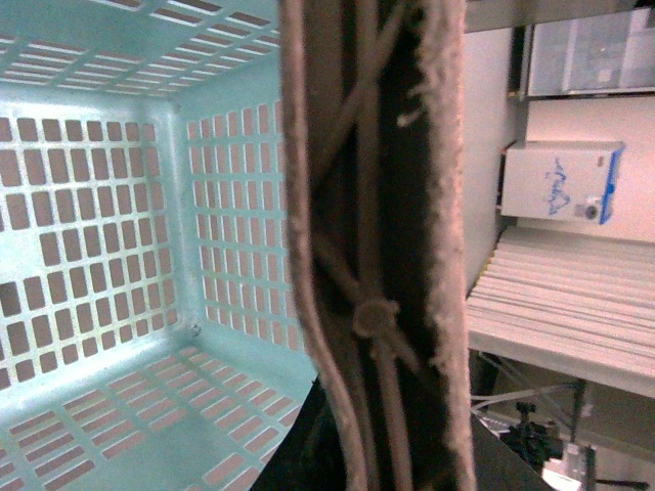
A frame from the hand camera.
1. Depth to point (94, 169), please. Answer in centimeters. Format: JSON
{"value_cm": 28.3}
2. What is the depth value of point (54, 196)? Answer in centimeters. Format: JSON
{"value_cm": 26.9}
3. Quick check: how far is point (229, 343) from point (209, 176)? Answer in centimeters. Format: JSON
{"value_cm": 13.6}
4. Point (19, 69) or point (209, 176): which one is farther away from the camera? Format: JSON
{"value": "point (209, 176)"}
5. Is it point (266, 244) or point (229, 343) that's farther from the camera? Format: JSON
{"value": "point (229, 343)"}
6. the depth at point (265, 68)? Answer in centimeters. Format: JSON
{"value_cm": 25.3}
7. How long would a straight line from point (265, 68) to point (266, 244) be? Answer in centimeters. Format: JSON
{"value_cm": 11.6}
